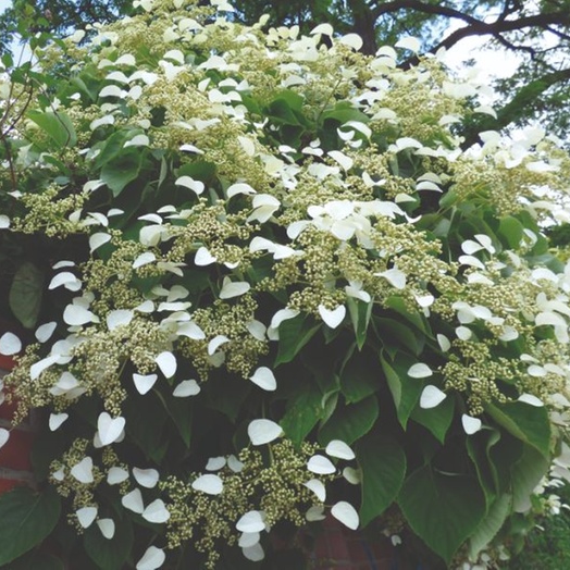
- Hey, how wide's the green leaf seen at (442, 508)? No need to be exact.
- 84 mm
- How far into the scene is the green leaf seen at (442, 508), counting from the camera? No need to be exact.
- 871 mm
